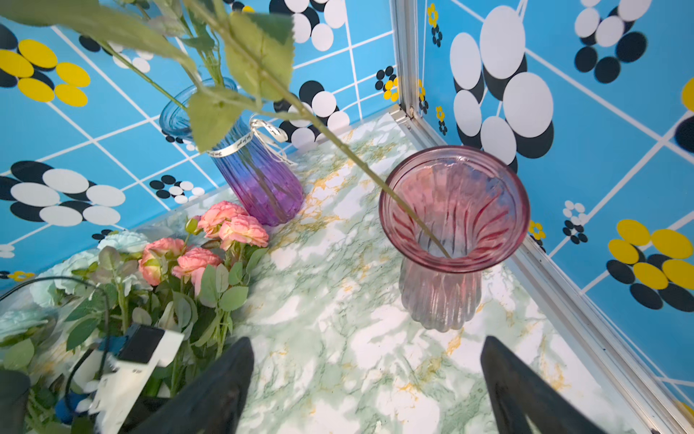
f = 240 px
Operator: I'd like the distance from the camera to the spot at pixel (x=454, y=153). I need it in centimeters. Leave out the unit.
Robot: 18.7
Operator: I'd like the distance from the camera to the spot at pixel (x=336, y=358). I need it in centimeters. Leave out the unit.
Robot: 32.6
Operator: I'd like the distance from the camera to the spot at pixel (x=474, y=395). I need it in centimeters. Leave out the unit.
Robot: 28.0
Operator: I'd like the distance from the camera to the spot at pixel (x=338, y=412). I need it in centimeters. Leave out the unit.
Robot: 29.6
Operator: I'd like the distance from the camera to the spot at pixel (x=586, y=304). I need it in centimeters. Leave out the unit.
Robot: 33.3
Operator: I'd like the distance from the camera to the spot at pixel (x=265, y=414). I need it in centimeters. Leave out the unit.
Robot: 30.9
